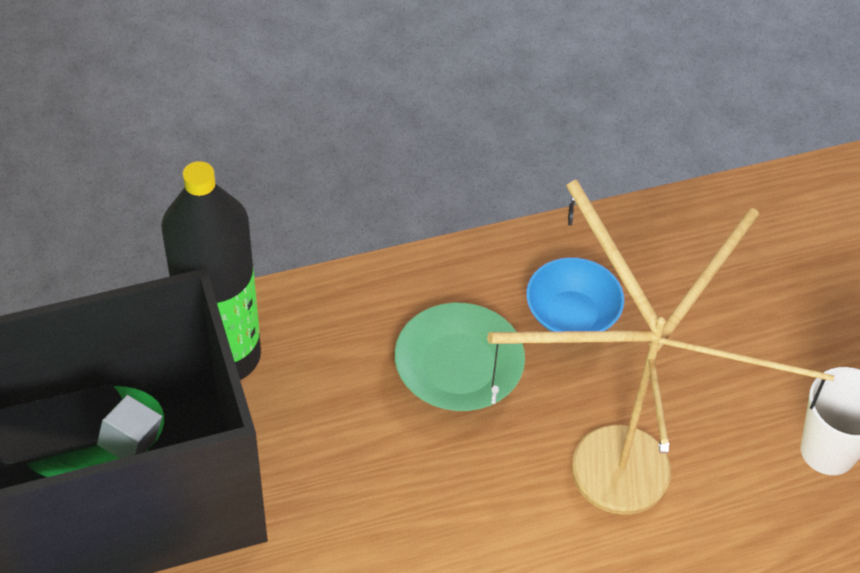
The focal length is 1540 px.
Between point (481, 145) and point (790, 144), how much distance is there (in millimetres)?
570

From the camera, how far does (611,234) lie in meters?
1.866

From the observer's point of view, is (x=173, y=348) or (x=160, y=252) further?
(x=160, y=252)

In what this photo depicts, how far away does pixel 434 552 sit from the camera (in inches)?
63.17

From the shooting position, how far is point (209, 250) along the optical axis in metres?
1.529

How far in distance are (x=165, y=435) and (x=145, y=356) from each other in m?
0.109

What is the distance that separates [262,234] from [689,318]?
1060mm

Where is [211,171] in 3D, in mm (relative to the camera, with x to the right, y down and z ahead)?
(-212, -112, 1497)

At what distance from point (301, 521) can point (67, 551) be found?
0.826ft

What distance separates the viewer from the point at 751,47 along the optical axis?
9.776 feet

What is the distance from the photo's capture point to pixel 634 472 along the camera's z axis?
65.12 inches

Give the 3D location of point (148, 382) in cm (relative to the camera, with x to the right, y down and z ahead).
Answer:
(-30.2, 10.3, 164.9)

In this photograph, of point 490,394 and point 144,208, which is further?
point 144,208

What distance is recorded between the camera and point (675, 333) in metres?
1.782

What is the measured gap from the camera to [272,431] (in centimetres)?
168.5

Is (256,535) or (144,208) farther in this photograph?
(144,208)

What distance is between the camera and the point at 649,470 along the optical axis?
1.656 metres
